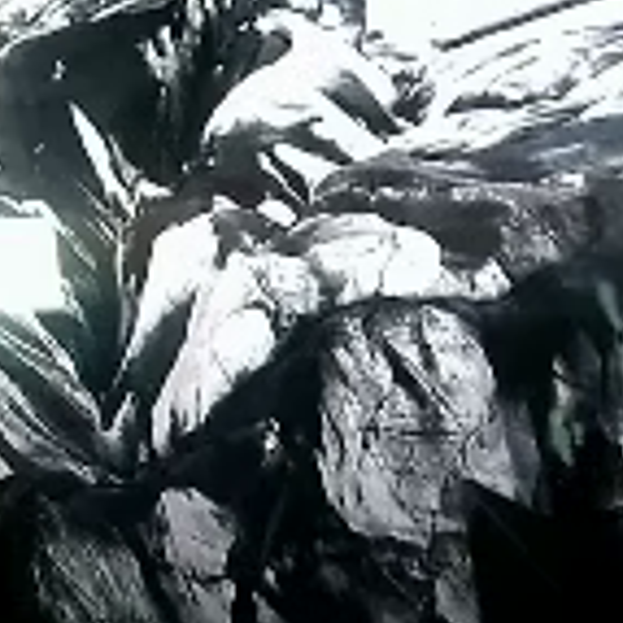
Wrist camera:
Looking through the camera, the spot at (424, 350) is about 322 millimeters away.
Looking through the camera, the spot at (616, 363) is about 327 millimeters away.
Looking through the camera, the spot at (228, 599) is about 341 millimeters away.
